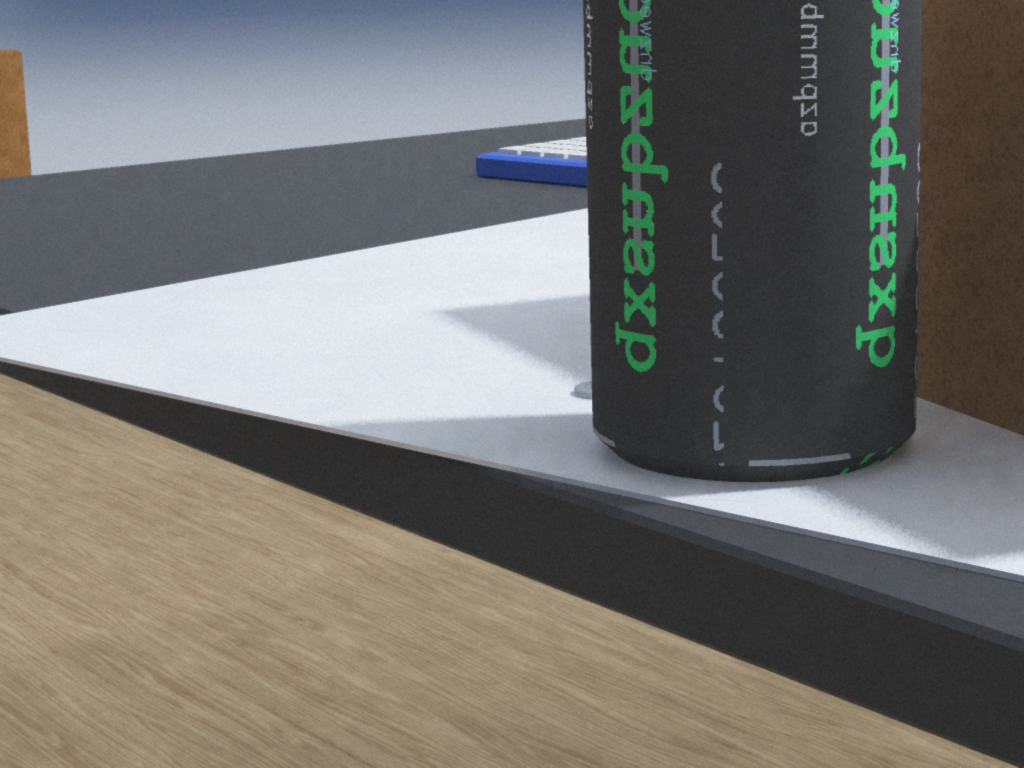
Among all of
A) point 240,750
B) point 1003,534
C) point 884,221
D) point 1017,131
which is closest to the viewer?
point 1003,534

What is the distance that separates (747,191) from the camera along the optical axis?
0.515m

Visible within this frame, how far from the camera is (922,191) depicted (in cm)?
61.1

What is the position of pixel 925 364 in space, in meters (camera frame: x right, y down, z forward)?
(0.125, -0.006, 0.619)

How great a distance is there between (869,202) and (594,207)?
74mm

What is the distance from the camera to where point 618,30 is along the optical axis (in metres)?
0.525

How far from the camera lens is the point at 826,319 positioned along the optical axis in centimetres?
52.4

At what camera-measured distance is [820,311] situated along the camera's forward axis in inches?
20.59

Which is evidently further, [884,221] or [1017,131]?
[1017,131]

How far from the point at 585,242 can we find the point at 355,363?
0.267 meters

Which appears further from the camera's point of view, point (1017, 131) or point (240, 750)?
point (240, 750)

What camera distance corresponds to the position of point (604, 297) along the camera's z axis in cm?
54.9

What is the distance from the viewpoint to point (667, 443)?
53.8 cm

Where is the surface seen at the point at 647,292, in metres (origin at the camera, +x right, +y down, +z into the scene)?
(0.035, -0.024, 0.533)

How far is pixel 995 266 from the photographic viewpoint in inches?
22.84

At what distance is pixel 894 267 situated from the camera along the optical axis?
1.753 feet

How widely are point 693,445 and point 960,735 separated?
0.403 feet

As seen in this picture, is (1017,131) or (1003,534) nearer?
(1003,534)

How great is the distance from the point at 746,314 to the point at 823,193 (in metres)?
0.036

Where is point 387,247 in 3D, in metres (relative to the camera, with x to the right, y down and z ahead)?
(-0.057, -0.063, 0.948)

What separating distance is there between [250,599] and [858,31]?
2.152m

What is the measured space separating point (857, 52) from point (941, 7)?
0.296 ft

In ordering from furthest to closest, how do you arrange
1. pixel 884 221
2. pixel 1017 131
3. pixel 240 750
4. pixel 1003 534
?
pixel 240 750 > pixel 1017 131 > pixel 884 221 > pixel 1003 534
